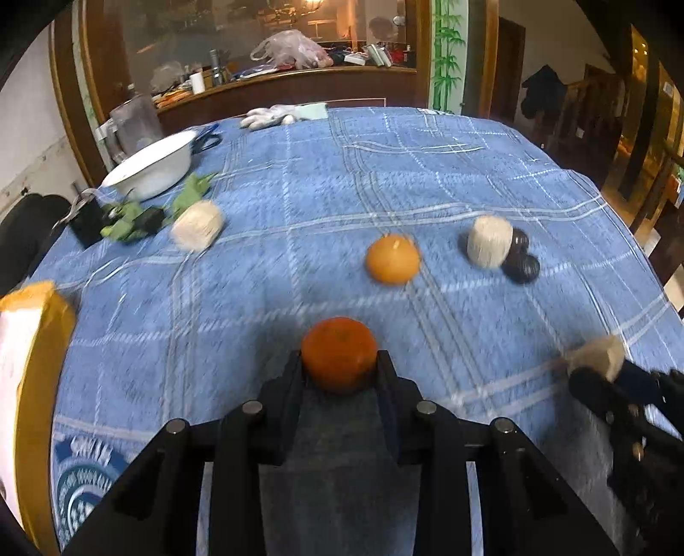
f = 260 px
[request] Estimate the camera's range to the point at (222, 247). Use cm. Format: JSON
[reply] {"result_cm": 19.1}
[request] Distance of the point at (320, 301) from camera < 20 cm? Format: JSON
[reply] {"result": true}
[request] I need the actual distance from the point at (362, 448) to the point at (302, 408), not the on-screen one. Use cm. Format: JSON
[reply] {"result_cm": 3.5}
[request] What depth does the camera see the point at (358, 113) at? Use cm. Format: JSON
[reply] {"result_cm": 39.3}
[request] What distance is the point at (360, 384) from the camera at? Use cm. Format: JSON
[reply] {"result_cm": 10.7}
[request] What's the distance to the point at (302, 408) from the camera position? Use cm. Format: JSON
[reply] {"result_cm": 11.8}
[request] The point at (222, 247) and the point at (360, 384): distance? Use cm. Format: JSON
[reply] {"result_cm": 15.0}
